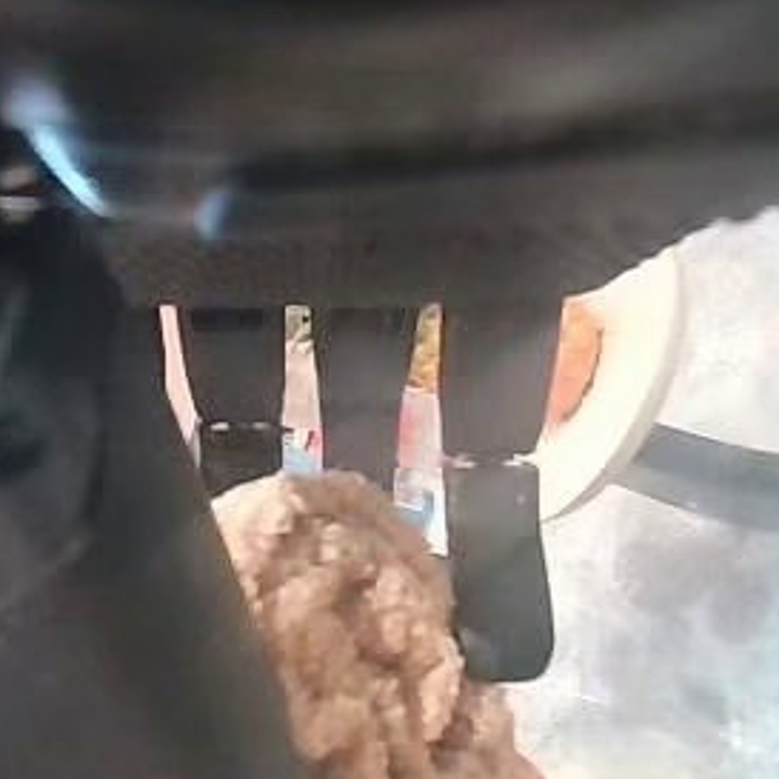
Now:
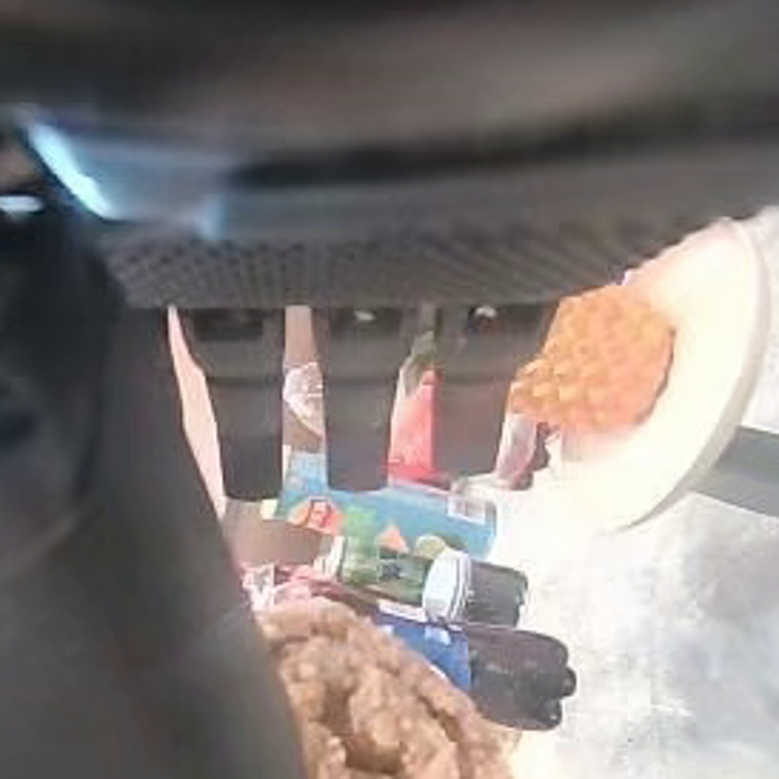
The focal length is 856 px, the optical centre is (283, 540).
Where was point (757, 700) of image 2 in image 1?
[674, 690]
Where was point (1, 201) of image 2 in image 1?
on the gripper
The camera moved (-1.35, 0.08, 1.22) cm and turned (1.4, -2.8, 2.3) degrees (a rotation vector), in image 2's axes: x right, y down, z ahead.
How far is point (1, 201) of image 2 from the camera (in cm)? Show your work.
Match in image 1: it moves with the camera, so can't triangulate
Depth by eye ≈ 5.4 cm
